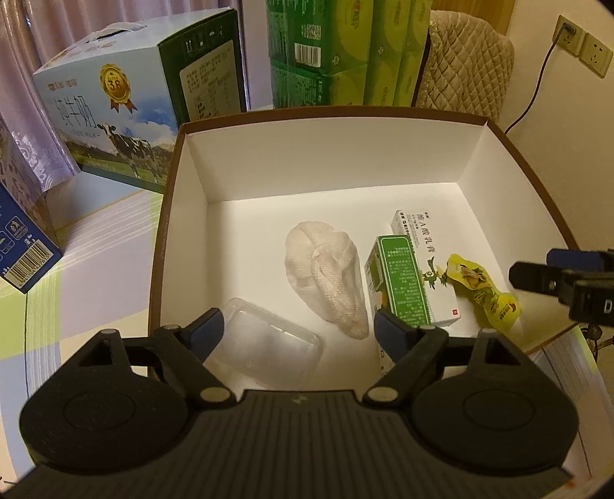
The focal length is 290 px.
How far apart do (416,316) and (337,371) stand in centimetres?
8.6

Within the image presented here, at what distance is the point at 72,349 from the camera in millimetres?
224

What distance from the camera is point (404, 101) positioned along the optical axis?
41.8 centimetres

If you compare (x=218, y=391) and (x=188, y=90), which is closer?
(x=218, y=391)

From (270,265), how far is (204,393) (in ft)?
0.760

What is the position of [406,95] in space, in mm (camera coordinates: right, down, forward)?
(178, -247, 408)

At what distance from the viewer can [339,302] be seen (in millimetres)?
207

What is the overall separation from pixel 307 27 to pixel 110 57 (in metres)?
0.189

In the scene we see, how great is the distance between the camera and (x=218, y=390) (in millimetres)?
61

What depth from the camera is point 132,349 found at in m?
0.083

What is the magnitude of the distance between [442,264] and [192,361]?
0.254 meters

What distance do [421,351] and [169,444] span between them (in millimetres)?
74

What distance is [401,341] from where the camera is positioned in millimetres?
106

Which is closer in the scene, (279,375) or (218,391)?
(218,391)

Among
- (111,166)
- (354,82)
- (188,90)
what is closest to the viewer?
(188,90)

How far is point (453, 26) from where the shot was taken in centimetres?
37.5

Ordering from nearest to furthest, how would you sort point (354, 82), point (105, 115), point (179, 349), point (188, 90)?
point (179, 349)
point (188, 90)
point (105, 115)
point (354, 82)

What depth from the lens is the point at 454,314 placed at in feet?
0.761

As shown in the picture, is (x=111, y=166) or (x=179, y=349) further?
(x=111, y=166)

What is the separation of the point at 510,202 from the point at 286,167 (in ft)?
0.851

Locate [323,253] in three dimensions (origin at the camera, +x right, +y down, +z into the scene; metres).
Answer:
(0.019, 0.007, 0.221)

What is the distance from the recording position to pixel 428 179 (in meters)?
0.348

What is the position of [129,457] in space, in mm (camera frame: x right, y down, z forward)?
(-32, 40, 35)
